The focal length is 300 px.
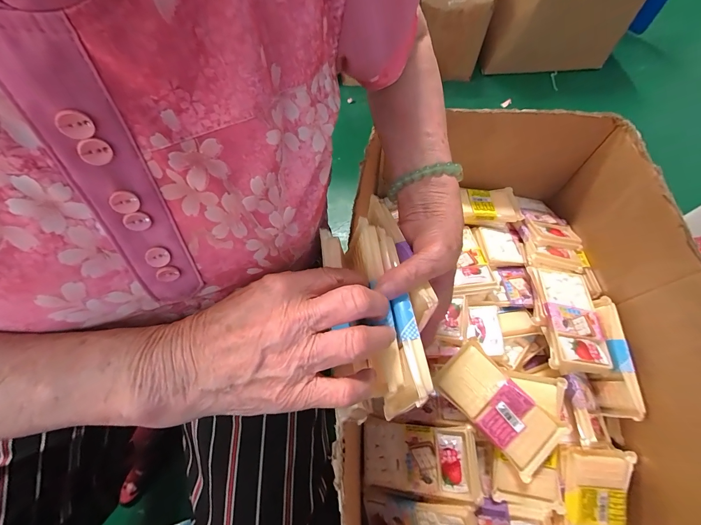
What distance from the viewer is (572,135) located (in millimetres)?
458

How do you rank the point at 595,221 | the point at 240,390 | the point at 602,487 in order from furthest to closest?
the point at 595,221
the point at 602,487
the point at 240,390

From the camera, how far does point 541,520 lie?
1.044ft

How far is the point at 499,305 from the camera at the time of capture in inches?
16.96

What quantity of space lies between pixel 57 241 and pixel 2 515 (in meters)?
0.360

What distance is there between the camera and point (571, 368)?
36.9cm

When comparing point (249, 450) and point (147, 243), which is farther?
point (249, 450)

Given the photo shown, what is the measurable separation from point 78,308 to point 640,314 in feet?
1.828

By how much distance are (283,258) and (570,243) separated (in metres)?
0.450

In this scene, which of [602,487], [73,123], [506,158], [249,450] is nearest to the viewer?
[73,123]

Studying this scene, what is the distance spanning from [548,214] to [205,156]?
522 mm

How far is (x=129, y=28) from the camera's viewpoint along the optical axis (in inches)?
4.88

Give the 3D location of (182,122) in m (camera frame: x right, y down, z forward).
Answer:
(-0.091, -0.076, 0.164)

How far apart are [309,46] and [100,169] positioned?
131mm

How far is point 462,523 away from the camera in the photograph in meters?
0.328

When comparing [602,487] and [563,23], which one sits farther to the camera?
[563,23]

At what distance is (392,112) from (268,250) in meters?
0.180

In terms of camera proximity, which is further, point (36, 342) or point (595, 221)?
point (595, 221)

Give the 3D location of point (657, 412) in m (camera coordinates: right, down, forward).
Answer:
(0.347, 0.170, 0.343)

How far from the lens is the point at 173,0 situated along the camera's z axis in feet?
0.424

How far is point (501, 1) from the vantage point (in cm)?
119.5

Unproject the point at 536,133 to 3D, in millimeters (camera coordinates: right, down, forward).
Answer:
(298, -207, 486)

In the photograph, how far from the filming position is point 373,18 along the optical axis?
0.208 m
